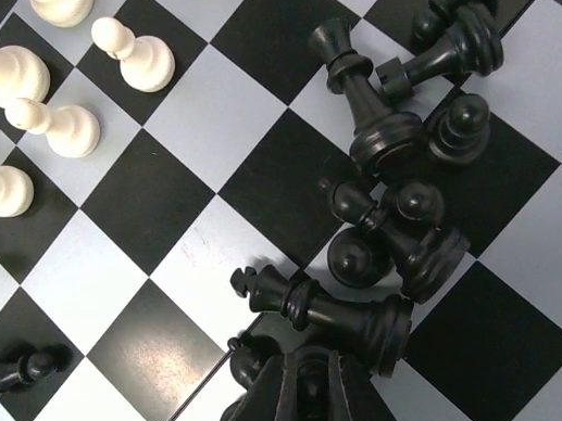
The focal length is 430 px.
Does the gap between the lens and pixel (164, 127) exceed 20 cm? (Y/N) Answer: N
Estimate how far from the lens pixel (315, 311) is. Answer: Roughly 10.0 cm
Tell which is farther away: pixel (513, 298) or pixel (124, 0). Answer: Pixel (124, 0)
